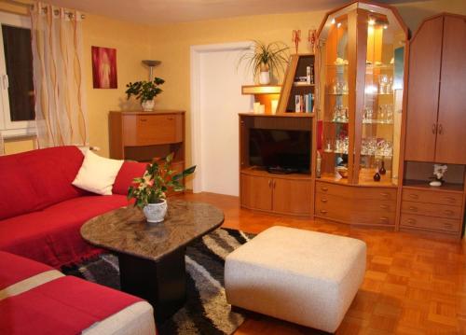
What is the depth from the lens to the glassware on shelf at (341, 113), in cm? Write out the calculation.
Opposite edges: (340, 104), (340, 122)
Physical size across the view ≈ 19.2 cm
Size in pixels = 122 - 104 = 18 px
Focal length ≈ 410 px
Distance = focal length · physical size / size in pixels = 410 · 19.2 / 18 = 437.3 cm
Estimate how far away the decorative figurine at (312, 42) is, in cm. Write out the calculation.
Opposite edges: (312, 29), (312, 53)
Physical size across the view ≈ 27.0 cm
Size in pixels = 53 - 29 = 24 px
Distance = focal length · physical size / size in pixels = 410 · 27.0 / 24 = 461.2 cm
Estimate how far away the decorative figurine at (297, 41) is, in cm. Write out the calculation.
Opposite edges: (296, 29), (296, 53)
Physical size across the view ≈ 28.5 cm
Size in pixels = 53 - 29 = 24 px
Distance = focal length · physical size / size in pixels = 410 · 28.5 / 24 = 486.9 cm
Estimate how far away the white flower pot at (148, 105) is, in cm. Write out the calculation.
Opposite edges: (141, 105), (154, 105)
Physical size across the view ≈ 17.8 cm
Size in pixels = 154 - 141 = 13 px
Distance = focal length · physical size / size in pixels = 410 · 17.8 / 13 = 561.4 cm
